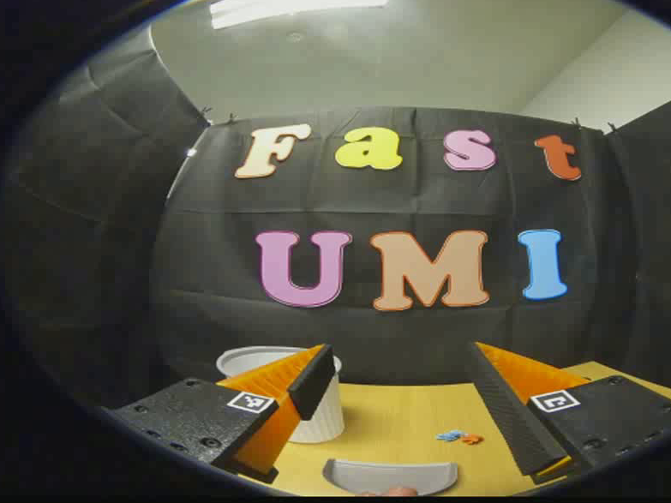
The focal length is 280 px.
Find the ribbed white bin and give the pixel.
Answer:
(321,418)

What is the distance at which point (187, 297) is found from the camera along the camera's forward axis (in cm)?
73.9

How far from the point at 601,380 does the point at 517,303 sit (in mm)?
616

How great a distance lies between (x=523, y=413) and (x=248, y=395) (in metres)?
0.090

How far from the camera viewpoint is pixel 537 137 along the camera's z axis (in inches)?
22.61

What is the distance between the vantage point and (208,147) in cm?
82.7

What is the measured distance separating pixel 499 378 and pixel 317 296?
58.6 centimetres

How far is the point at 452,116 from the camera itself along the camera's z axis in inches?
25.63

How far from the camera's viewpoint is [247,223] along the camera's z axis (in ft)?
2.392

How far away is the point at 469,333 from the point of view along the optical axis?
1.847 ft

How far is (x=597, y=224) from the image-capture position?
1.639 ft

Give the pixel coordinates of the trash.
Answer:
(458, 434)

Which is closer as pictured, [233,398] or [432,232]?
[233,398]

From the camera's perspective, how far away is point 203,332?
71.8 centimetres

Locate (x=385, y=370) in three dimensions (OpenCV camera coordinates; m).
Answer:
(0.106, 0.335, 0.604)

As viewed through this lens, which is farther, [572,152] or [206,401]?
[572,152]

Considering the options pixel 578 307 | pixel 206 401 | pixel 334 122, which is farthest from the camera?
pixel 334 122

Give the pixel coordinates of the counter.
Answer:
(403, 424)

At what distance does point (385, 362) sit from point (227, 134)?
0.933 m

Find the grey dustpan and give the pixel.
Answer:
[390, 475]

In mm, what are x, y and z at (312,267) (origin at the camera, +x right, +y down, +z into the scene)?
(-58, 46, 669)
